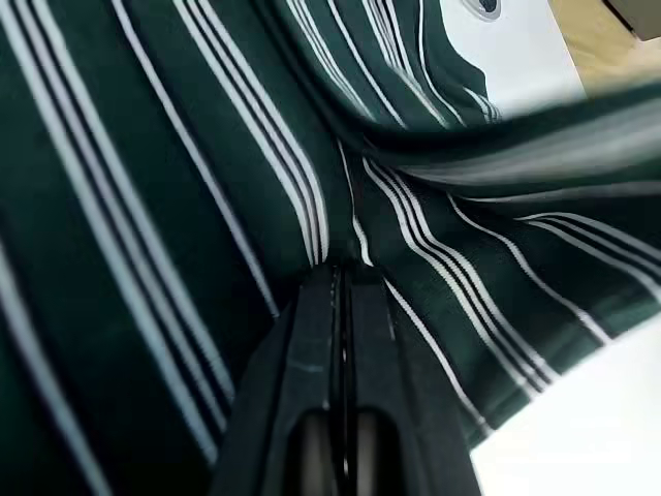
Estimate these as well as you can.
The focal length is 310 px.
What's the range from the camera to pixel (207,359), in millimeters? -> 80 millimeters or so.
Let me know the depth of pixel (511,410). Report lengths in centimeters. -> Around 8.6 centimeters.
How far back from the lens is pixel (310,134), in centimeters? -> 10.8 centimeters.
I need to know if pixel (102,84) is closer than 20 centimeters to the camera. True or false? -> true
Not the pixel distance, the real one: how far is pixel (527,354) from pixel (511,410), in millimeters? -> Best guess: 16 millimeters.
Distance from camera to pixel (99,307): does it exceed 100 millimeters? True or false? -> false
